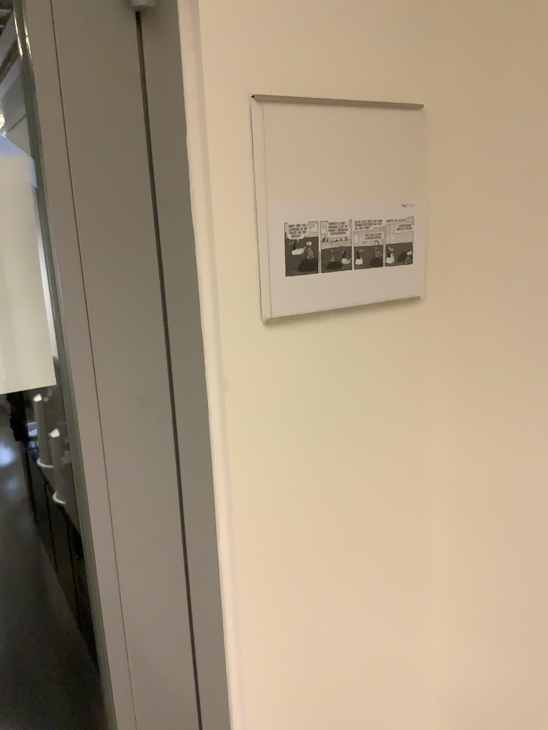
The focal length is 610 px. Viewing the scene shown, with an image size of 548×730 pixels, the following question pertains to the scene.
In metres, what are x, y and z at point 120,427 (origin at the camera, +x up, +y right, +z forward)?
(-0.07, -0.15, 0.60)

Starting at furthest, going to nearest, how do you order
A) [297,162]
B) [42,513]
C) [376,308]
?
[42,513] > [376,308] > [297,162]

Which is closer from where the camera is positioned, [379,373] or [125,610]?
[125,610]

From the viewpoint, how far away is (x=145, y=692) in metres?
0.66

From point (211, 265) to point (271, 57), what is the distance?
0.20 metres

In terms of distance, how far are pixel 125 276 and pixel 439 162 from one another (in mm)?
386

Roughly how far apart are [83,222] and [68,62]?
129 millimetres

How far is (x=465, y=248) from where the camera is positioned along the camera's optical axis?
2.31 feet

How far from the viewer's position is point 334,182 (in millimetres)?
636

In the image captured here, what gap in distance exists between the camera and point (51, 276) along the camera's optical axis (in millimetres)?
566

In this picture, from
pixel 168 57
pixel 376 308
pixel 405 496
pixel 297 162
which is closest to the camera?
pixel 168 57

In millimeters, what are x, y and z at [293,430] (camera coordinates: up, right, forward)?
(-81, 23, 673)

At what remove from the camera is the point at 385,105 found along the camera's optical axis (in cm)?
65

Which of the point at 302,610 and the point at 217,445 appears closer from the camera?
the point at 217,445

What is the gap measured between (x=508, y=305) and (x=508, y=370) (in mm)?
73

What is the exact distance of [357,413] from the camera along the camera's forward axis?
0.71m

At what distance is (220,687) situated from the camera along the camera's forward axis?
28.1 inches

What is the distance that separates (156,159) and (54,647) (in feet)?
7.73

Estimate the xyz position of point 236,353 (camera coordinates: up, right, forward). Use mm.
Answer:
(3, -36, 619)

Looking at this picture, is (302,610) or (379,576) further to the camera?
(379,576)

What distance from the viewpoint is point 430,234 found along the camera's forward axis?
2.39 ft

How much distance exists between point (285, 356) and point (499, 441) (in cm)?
27

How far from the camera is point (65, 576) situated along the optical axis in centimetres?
261
